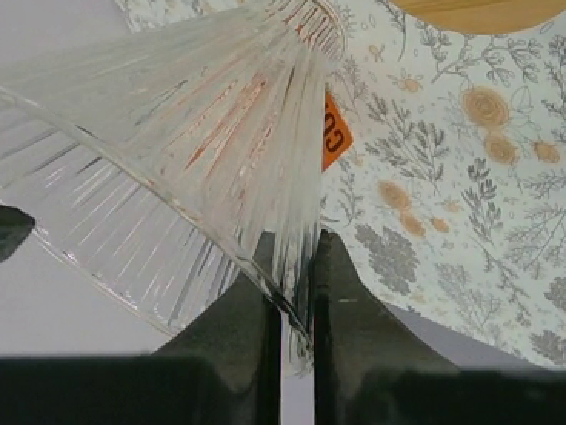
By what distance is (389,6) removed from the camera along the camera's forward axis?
443 mm

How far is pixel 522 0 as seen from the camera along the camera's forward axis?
0.680ft

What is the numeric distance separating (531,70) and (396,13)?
109mm

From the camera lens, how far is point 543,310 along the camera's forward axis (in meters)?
0.585

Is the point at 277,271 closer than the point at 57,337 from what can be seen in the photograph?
Yes

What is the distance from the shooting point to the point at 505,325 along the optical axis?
65.1 cm

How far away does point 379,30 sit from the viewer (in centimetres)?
46.6

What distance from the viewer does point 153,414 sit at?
0.033 metres

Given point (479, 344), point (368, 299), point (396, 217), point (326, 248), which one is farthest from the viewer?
point (479, 344)

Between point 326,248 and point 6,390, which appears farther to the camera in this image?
point 326,248

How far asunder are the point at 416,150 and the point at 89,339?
516 millimetres

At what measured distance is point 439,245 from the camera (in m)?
0.626

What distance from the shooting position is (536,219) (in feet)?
1.645

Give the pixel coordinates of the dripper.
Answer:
(213,108)

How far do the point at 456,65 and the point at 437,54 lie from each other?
1.6 cm

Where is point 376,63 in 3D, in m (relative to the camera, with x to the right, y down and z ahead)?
(0.078, -0.125, 0.496)

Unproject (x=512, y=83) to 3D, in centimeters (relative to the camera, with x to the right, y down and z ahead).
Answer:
(16.5, -9.2, 41.7)

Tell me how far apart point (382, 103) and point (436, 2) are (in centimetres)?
29.6
